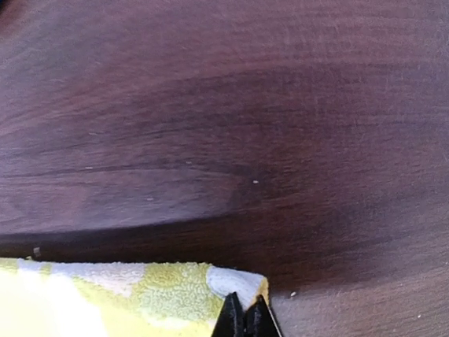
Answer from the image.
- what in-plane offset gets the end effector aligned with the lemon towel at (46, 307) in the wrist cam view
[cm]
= 13 to the left; 5 down
